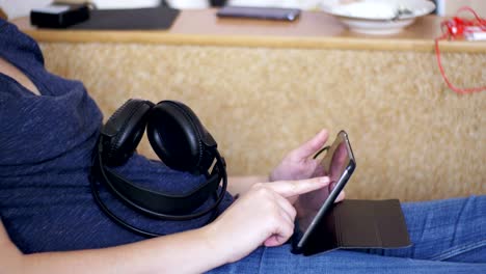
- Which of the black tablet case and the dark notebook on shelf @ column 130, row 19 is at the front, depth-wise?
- the black tablet case
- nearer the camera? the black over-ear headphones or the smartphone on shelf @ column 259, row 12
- the black over-ear headphones
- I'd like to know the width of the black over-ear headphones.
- 17.8 cm
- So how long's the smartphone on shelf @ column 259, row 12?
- 15.7 cm
